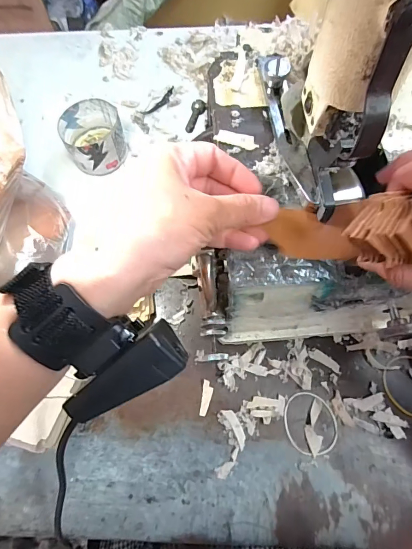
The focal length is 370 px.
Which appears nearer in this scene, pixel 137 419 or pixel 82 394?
pixel 82 394

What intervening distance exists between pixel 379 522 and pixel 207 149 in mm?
338

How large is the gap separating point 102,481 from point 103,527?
1.41 inches

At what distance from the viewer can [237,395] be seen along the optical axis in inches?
13.85

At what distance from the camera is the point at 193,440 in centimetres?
33.9

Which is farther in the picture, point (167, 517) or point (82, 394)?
point (167, 517)

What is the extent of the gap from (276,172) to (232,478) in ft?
0.874

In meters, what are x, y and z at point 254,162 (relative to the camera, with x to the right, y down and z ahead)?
(0.037, -0.087, 0.283)

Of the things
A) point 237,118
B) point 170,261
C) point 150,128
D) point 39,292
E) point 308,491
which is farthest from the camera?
point 150,128

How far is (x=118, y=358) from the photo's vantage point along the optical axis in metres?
0.200

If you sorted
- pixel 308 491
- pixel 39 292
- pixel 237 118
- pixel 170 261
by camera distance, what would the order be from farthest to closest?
pixel 308 491 → pixel 237 118 → pixel 170 261 → pixel 39 292

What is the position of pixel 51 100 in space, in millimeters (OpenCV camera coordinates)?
(-205, -231, 485)

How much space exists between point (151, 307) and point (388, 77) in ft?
0.896

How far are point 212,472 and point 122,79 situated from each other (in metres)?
0.491

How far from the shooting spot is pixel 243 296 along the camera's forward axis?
0.904 feet

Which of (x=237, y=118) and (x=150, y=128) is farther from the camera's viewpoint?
(x=150, y=128)

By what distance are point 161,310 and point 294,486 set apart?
0.205 metres

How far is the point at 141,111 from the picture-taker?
475 millimetres

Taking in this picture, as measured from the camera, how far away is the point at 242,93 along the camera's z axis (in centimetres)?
30.6

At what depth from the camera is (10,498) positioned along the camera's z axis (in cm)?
32.2

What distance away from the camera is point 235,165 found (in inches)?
9.49

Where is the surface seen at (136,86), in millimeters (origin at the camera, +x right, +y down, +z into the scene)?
(-93, -252, 491)

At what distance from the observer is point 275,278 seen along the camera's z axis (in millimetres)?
266
